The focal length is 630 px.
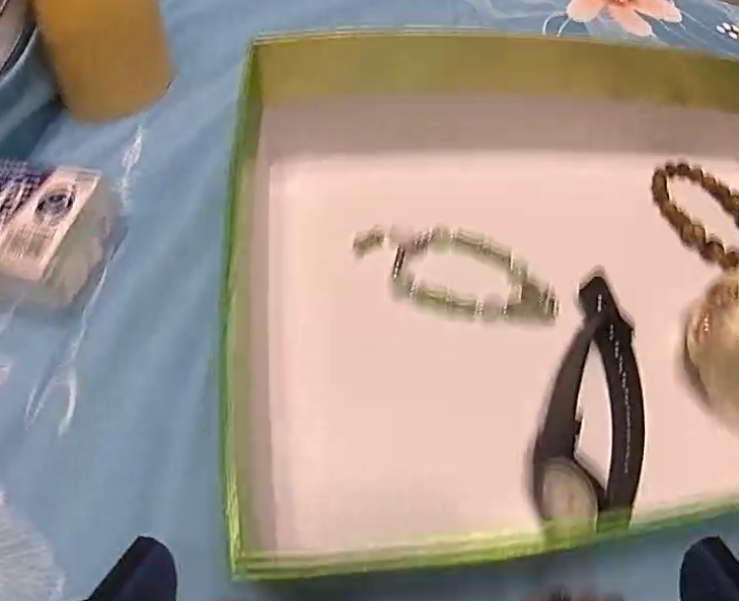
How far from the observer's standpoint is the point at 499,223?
0.277m

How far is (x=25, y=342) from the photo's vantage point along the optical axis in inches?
9.48

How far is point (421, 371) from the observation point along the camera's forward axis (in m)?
0.235

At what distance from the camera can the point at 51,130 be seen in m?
0.319

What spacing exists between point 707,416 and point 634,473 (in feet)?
0.161

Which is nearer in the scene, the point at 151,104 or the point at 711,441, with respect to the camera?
the point at 711,441

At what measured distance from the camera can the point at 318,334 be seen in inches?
9.57

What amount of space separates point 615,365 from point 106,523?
0.658 ft

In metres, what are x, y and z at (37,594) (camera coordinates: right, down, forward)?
(-0.123, 0.102, 0.184)

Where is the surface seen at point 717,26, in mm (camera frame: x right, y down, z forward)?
(271, -229, 411)

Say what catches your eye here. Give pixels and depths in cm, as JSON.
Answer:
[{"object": "blue cloth", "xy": [143, 290], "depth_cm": 25.5}, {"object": "green box", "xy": [239, 290], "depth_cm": 17.8}]

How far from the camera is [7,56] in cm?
26.6

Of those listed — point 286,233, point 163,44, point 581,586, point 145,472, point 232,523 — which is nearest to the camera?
point 232,523

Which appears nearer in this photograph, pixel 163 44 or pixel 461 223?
pixel 461 223

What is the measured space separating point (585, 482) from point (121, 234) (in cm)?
22.2

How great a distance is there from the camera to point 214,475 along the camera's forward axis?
0.212 meters

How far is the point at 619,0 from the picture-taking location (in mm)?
411

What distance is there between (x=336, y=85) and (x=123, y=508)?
190mm
